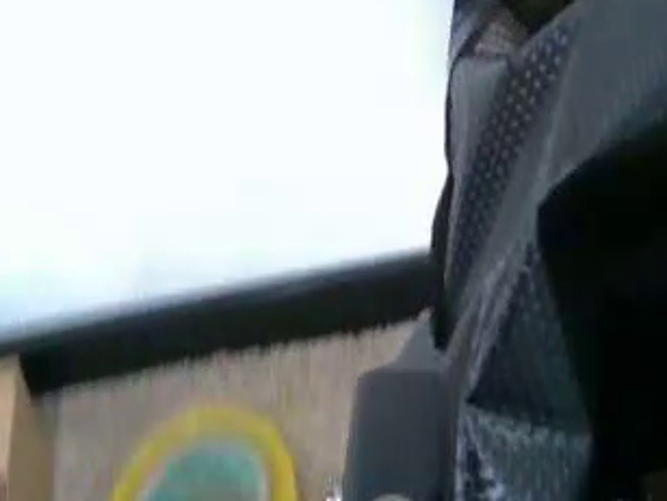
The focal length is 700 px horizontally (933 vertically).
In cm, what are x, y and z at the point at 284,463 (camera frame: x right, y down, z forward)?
(-3.1, 10.6, 46.3)

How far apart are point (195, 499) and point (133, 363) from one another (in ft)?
0.377

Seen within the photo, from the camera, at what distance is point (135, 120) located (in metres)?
0.460

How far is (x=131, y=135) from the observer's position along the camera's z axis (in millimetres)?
464

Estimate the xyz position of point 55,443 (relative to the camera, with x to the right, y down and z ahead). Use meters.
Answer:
(-0.209, 0.111, 0.546)

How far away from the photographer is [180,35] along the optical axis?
434mm

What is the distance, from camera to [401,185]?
0.501m

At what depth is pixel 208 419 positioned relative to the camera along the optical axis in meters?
0.487

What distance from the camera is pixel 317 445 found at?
514 millimetres

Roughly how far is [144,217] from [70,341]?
111mm

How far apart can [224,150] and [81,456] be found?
8.27 inches

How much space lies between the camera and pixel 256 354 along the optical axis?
1.850 feet

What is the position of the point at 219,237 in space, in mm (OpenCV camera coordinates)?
(-78, -5, 513)

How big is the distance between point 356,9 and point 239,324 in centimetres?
21.1

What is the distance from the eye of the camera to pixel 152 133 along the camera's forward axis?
0.466 m

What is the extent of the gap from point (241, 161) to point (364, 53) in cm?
9.9

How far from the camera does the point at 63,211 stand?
48.8 cm
